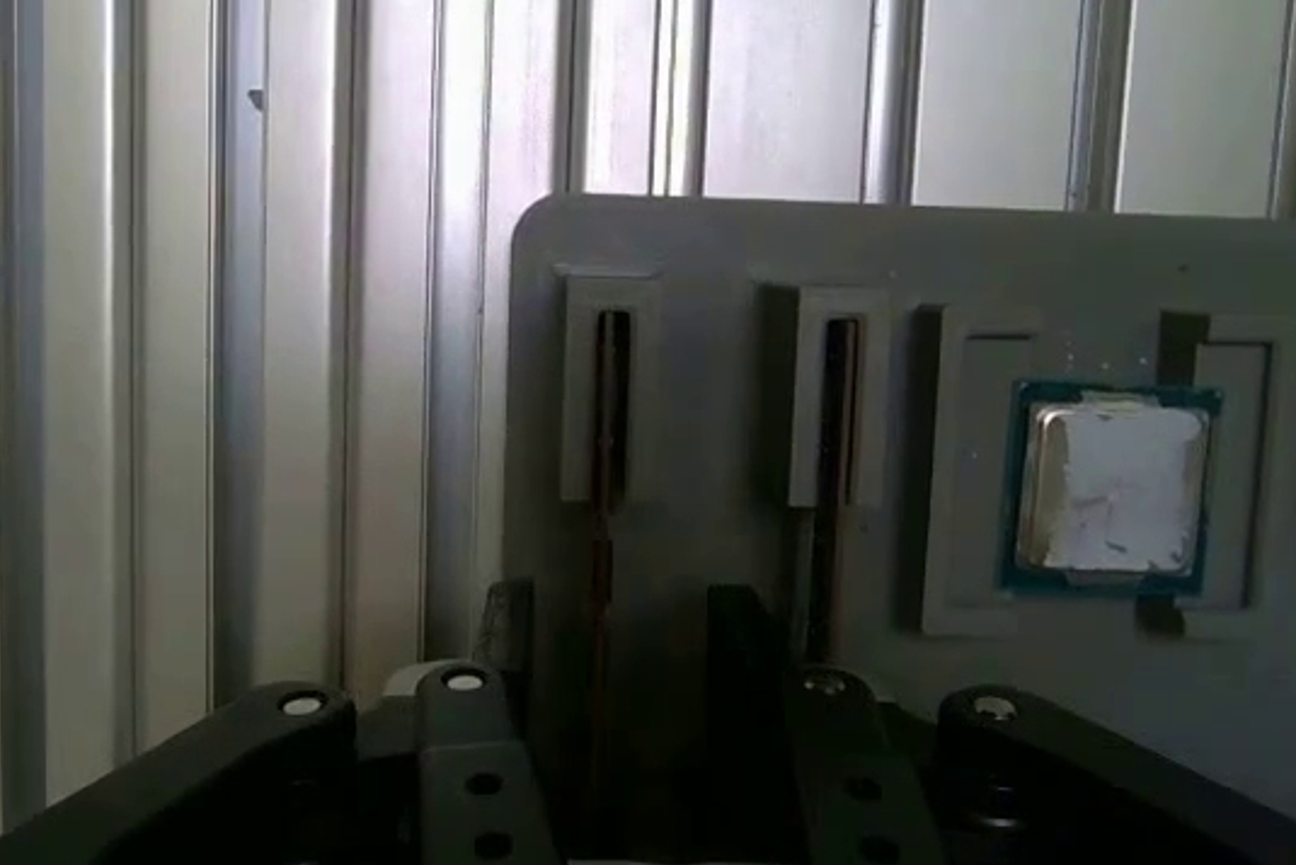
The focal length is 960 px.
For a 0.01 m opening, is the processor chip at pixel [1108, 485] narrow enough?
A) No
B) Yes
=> A
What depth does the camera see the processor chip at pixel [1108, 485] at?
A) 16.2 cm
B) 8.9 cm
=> A
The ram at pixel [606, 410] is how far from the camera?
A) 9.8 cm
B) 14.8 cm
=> B
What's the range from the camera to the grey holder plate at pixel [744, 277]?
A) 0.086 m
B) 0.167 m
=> B
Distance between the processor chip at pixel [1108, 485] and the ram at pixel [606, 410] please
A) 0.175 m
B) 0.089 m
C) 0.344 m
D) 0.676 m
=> B
